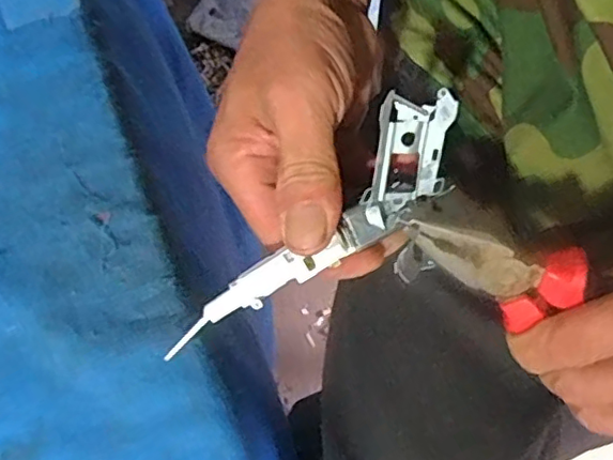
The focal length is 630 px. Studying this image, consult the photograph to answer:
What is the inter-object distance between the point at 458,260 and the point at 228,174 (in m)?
0.105

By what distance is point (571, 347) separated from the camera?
23.8 centimetres

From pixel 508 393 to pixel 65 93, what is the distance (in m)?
0.276

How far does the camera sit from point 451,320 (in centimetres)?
32.8

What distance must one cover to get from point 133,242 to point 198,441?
10.2 cm

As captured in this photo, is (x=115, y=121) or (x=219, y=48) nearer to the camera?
(x=115, y=121)

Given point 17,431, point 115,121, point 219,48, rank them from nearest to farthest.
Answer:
point 17,431 → point 115,121 → point 219,48

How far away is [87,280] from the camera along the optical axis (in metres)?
0.311

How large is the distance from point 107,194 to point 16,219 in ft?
0.153

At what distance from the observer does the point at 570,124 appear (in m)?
0.303

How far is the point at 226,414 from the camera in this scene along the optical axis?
0.299 metres

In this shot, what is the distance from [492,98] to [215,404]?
0.216 m

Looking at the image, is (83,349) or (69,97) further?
(69,97)

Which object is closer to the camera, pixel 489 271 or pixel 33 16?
pixel 489 271

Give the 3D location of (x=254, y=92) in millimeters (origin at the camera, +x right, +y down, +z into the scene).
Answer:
(-21, -56, 257)

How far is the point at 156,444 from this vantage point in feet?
0.974

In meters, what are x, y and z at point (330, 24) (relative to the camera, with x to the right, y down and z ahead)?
(0.010, -0.084, 0.255)

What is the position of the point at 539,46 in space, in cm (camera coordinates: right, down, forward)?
(12.1, -9.5, 32.0)

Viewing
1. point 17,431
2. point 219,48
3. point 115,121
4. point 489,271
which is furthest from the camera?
point 219,48

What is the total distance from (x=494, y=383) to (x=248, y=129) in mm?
175

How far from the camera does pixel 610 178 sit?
0.320 metres

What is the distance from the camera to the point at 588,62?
0.310 meters

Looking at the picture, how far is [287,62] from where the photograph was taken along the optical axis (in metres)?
0.241
